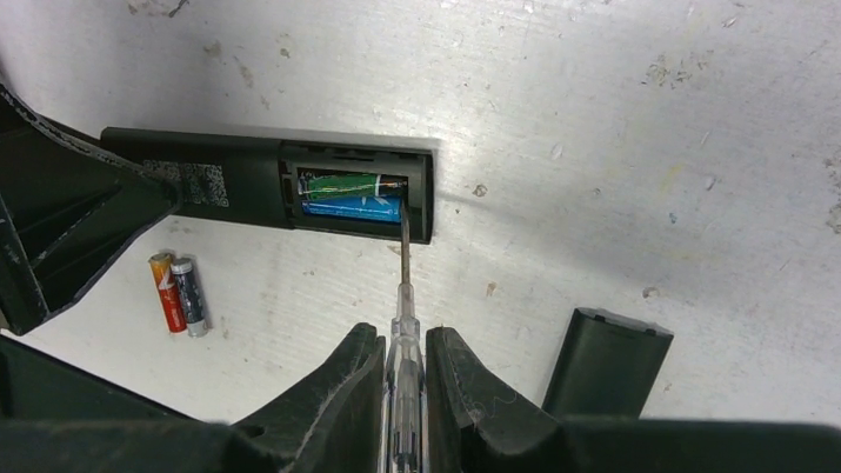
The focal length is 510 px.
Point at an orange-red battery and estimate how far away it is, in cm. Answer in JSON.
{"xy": [165, 291], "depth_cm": 26.2}
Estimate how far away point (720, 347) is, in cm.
20.2
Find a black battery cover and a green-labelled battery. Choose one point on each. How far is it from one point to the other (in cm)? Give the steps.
Black battery cover: at (607, 359), depth: about 21.1 cm
Green-labelled battery: at (342, 184), depth: about 20.4 cm
Offset across the image: about 13.0 cm
Depth offset = 21.1 - 20.4 = 0.7 cm
Distance = sqrt(offset across the image^2 + depth offset^2) = sqrt(13.0^2 + 0.7^2) = 13.0 cm
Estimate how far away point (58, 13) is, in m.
0.22
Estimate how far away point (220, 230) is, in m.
0.25
